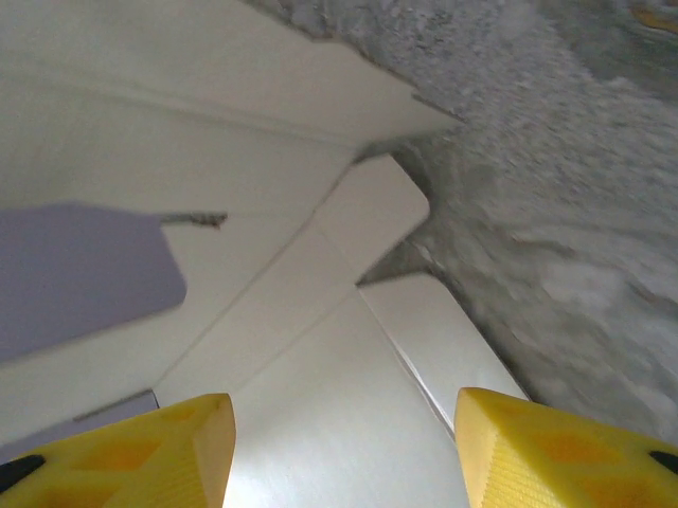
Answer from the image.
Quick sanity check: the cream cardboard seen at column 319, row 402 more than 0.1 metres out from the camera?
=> Yes
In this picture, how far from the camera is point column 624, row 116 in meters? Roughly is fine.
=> 0.13 metres
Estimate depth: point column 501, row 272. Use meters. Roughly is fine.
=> 0.15 metres
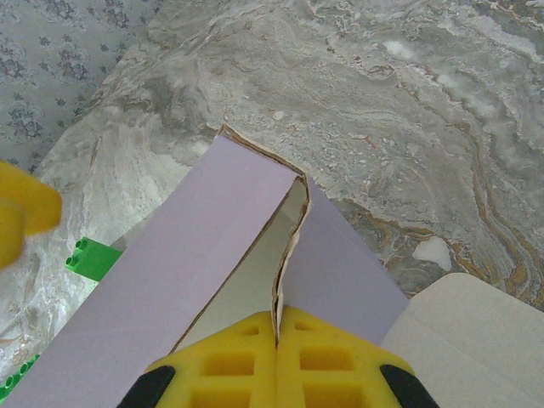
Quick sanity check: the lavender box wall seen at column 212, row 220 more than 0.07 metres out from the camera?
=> Yes
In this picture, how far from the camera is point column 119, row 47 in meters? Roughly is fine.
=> 0.57 metres
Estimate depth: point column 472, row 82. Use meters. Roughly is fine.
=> 0.23 metres
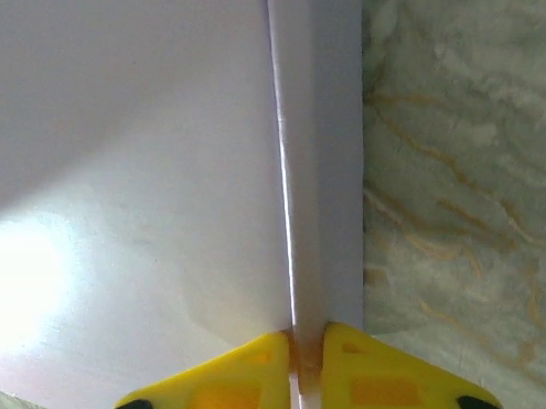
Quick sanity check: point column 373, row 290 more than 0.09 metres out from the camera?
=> Yes
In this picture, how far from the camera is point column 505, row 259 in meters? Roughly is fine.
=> 0.11 metres
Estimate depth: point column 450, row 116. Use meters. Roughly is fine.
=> 0.10 metres
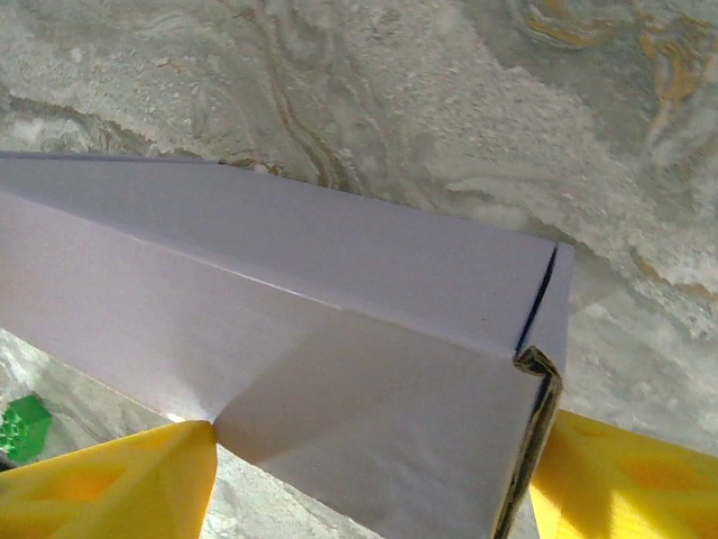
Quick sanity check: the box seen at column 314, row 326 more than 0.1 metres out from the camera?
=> No
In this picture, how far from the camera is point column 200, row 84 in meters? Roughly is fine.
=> 0.26 metres
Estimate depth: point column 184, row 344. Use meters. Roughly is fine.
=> 0.09 metres
